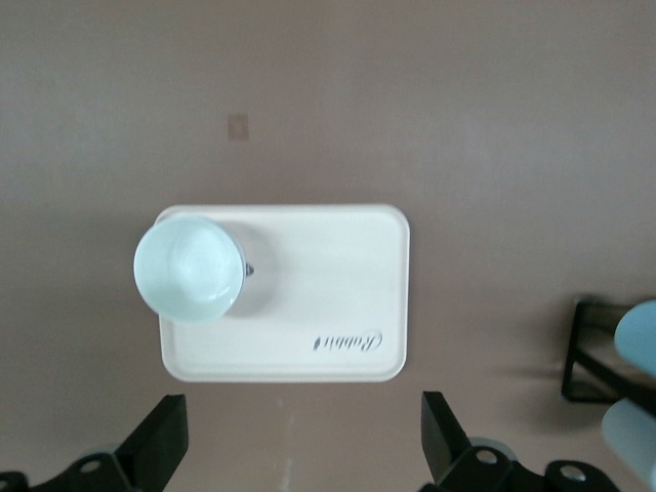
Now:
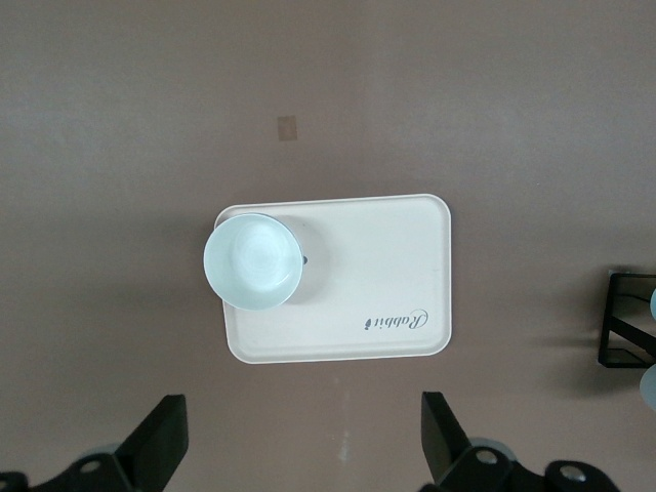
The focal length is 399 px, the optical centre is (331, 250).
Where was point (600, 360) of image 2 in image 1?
[563, 393]
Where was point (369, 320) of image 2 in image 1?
[319, 338]
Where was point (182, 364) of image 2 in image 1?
[112, 377]
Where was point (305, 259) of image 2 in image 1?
[251, 270]
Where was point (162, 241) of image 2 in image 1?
[96, 241]
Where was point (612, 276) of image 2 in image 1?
[578, 305]
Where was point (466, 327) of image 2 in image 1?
[423, 352]
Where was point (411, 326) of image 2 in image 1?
[364, 348]
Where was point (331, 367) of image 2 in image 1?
[275, 388]
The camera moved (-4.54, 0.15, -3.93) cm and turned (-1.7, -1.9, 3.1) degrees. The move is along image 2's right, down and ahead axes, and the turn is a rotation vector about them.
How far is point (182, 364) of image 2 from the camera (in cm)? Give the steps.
In image 1: (112, 377)
Lens distortion: small
With the camera's turn undone = (112, 377) rotated by (1.7, 1.9, -3.1) degrees = (137, 373)
Disparity in x = 137 - 182 = -45 px
Pixels from centre = 137 - 331 = -194 px
Depth = (focal length * move right - pixels from centre * move ahead) / disparity = (399 * (-4.54) - (-194) * (-3.93)) / (-45) = (-1811.46 - 762.42) / (-45) = -2573.88 / (-45) = 57.2 cm
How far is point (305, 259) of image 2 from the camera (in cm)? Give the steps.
In image 1: (251, 270)
Lens distortion: small
With the camera's turn undone = (251, 270) rotated by (1.7, 1.9, -3.1) degrees = (266, 262)
Disparity in x = 266 - 305 = -39 px
Pixels from centre = 266 - 331 = -65 px
Depth = (focal length * move right - pixels from centre * move ahead) / disparity = (399 * (-4.54) - (-65) * (-3.93)) / (-39) = (-1811.46 - 255.45) / (-39) = -2066.91 / (-39) = 53.0 cm
